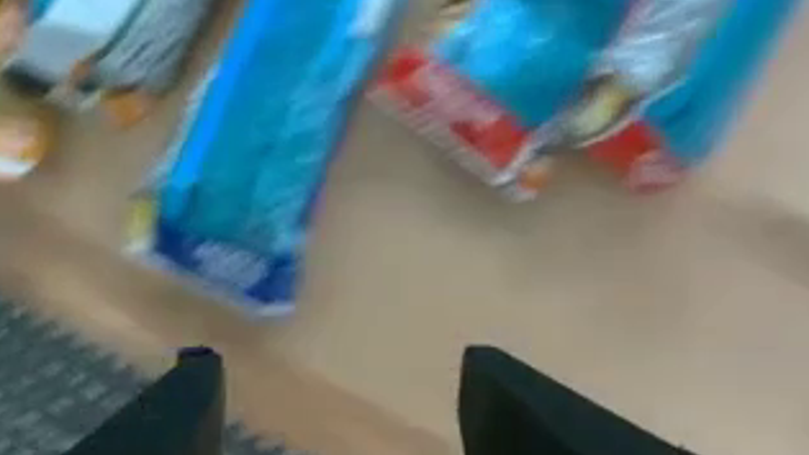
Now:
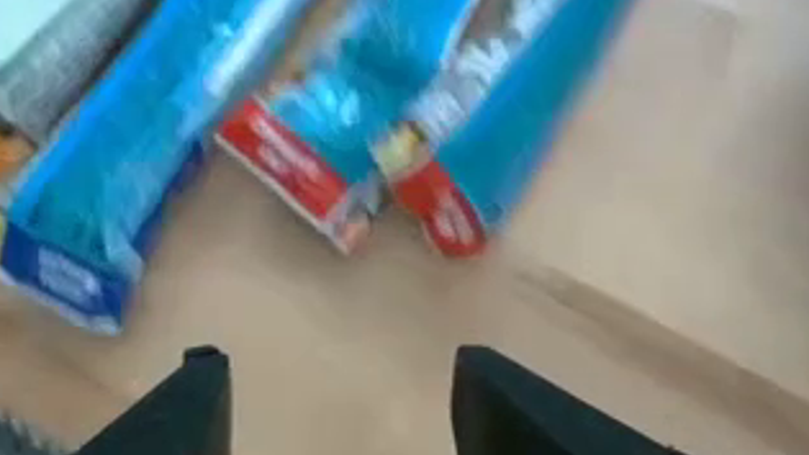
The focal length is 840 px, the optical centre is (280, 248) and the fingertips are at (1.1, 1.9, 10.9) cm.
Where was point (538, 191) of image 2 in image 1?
[751, 108]
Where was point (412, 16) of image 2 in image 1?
out of view
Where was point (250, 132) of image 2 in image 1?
[415, 87]
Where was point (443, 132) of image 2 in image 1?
[651, 85]
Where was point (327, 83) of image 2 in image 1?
[499, 4]
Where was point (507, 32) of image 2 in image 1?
out of view
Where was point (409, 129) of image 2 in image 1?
[610, 87]
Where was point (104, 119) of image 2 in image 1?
[244, 85]
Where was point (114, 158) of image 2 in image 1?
[265, 135]
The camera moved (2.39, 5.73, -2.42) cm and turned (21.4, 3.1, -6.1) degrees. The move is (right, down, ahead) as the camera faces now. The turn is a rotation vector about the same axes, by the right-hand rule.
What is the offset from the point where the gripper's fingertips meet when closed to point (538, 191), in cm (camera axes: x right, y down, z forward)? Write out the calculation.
Match in image 1: (751, 108)
Lens distortion: small
Without the rotation = (751, 108) rotated by (-21.4, -3.1, 6.1) degrees = (696, 473)
Parallax in y = 473 - 191 = 282 px
Pixels from centre = 473 - 248 = 225 px
Depth = (focal length * move down - pixels from centre * move ahead) / parallax = (840 * 5.73 - 225 * (-2.42)) / 282 = (4813.2 - (-544.5)) / 282 = 5357.7 / 282 = 19.0 cm
Right of the camera = (x - centre x) * depth / focal length = (538 - 280) * 19.0 / 840 = 5.8 cm
Down from the camera = (y - centre y) * depth / focal length = (191 - 248) * 19.0 / 840 = -1.3 cm
From the fingertips = (right, down, depth) - fingertips = (5.8, -1.3, 19.0) - (1.1, 1.9, 10.9) = (4.7, -3.2, 8.1) cm
Would closing now pinch that exact spot? no
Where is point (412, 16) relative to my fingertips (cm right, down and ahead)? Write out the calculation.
Match in image 1: out of view, so can't triangulate
Depth ≈ 19.1 cm
Right of the camera = (x - centre x) * depth / focal length = (412 - 280) * 19.1 / 840 = 3.0 cm
Down from the camera = (y - centre y) * depth / focal length = (16 - 248) * 19.1 / 840 = -5.3 cm
From the fingertips = (right, down, depth) - fingertips = (3.0, -5.3, 19.1) - (1.1, 1.9, 10.9) = (1.9, -7.2, 8.2) cm
Would closing now pinch that exact spot? no
